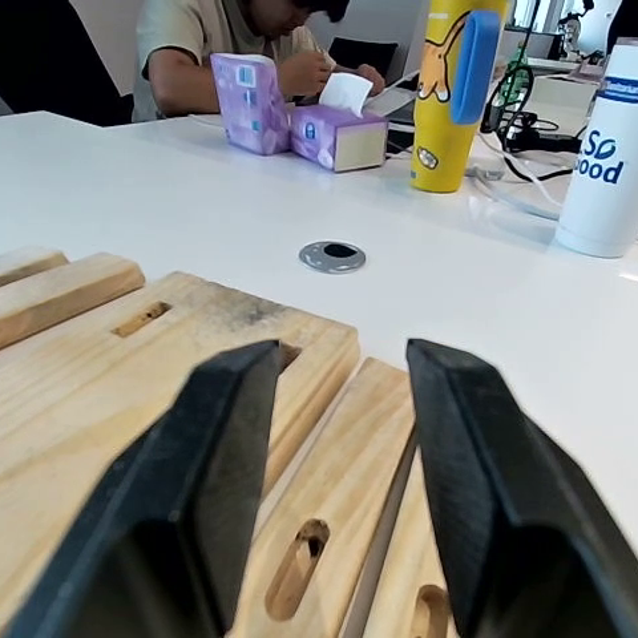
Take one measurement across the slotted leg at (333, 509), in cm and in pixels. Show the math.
Actual size ≈ 3.5 cm
Endpoints: (284, 492), (376, 524)
Apparent size = sqrt((376 - 284)^2 + (524 - 492)^2) = 97 px
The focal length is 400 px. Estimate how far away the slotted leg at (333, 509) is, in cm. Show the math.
Depth = focal length * actual size / apparent size = 400 * 3.5 / 97 = 14.4 cm
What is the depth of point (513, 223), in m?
0.438
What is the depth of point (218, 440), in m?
0.062
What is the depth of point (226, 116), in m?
0.618
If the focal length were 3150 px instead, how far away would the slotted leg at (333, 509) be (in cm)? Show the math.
Depth = focal length * actual size / apparent size = 3150 * 3.5 / 97 = 113.7 cm
